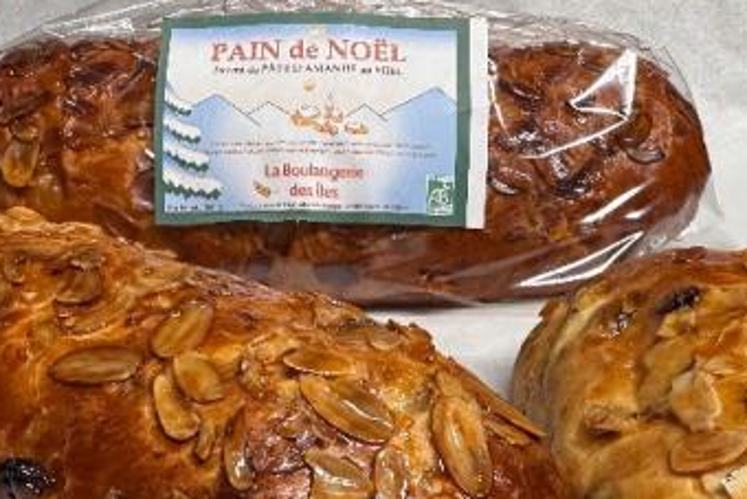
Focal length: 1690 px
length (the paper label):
95 mm.
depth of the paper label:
491 mm.
